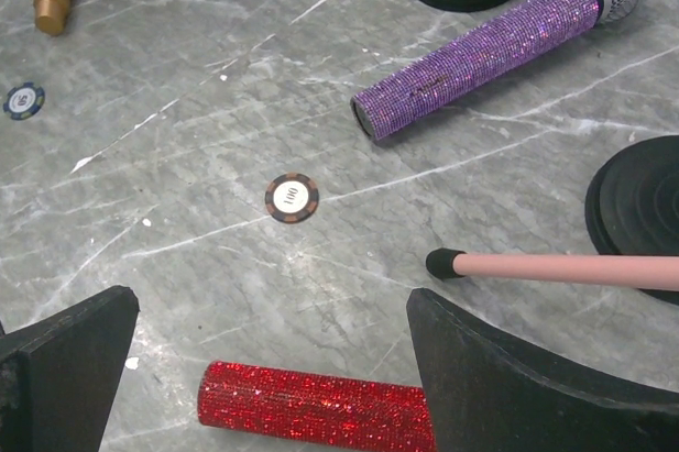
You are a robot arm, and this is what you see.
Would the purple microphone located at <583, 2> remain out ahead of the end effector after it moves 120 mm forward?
Yes.
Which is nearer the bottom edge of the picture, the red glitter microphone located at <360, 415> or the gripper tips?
The red glitter microphone located at <360, 415>.
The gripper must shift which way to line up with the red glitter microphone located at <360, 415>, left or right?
Right.
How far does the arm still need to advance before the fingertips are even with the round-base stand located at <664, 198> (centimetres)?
About 13.1 cm.
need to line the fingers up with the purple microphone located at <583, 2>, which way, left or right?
Right.
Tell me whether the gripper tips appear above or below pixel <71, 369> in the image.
Above.
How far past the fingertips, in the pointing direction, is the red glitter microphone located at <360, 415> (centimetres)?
About 1.3 cm.
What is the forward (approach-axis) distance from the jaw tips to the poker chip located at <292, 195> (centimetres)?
About 17.3 cm.
